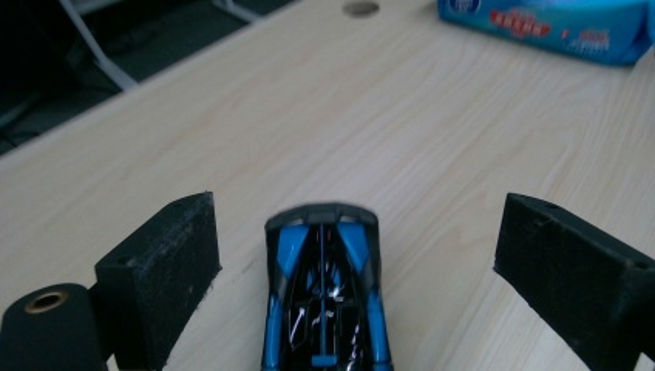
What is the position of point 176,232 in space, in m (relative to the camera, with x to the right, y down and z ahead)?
(-0.033, 0.010, 0.073)

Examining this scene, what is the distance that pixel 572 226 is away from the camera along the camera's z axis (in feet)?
0.243

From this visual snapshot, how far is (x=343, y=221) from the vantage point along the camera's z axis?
0.655ft

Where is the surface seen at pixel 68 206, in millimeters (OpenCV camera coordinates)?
(-208, 17, 267)

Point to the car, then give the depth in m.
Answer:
(325, 309), 0.169 m

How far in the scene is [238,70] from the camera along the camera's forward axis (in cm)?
36.8

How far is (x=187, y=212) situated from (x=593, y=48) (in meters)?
0.405

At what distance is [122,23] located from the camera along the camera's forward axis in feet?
6.566

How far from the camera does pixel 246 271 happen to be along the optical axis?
0.222 m

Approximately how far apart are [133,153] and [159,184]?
5.3 cm

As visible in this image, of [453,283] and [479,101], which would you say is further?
[479,101]

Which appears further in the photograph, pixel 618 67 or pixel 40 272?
pixel 618 67

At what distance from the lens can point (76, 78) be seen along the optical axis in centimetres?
138.8

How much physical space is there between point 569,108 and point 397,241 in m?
0.208

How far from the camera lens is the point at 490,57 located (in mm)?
349

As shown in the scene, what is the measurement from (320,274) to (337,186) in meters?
0.091

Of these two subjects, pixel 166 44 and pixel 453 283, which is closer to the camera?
pixel 453 283

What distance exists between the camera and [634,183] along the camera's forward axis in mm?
242
